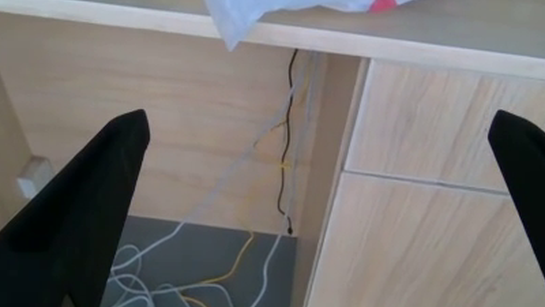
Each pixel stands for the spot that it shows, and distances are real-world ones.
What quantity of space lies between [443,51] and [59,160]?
114.0 centimetres

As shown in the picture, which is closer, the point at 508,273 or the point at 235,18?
the point at 235,18

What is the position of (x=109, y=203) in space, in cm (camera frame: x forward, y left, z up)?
(10.4, 3.7, -1.1)

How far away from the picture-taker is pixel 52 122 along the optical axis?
113.8 centimetres

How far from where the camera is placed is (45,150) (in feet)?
3.983

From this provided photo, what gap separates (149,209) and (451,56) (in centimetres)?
113.5

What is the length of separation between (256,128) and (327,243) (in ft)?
1.832

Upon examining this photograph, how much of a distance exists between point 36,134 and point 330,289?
918 millimetres

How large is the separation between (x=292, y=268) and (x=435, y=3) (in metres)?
0.966

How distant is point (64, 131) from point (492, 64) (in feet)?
3.506

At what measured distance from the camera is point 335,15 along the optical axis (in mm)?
364

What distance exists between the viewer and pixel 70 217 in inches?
3.45

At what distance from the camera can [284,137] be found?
3.442 feet

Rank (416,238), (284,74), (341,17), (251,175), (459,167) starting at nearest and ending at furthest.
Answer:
(341,17)
(459,167)
(416,238)
(284,74)
(251,175)

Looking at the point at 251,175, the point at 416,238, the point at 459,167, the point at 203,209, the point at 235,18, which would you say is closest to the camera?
the point at 235,18

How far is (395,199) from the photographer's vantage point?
476mm

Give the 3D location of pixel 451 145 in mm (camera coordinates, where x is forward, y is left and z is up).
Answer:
(416, -170, 8)

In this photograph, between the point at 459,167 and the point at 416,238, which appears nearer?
the point at 459,167

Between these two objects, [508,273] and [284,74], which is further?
[284,74]

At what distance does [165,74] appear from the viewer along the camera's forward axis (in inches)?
39.23

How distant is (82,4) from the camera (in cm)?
36.4

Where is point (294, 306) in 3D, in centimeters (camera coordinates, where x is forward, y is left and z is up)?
(86.8, -4.5, -29.3)

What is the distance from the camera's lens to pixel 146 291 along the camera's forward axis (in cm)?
121.6
